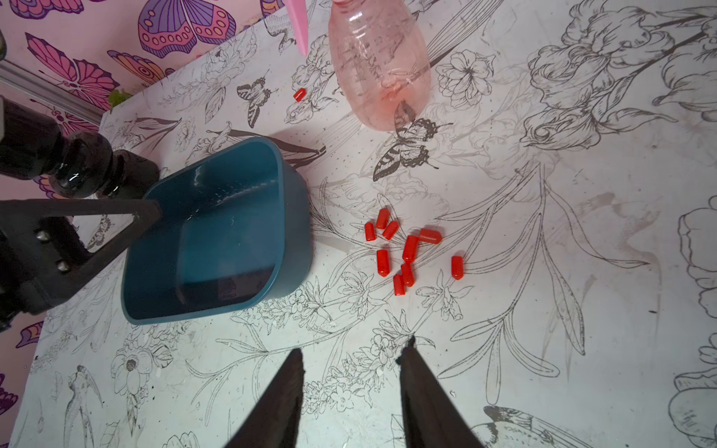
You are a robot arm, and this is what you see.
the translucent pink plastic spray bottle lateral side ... right
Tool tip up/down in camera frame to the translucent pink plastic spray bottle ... up
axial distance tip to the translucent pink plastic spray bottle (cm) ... 17
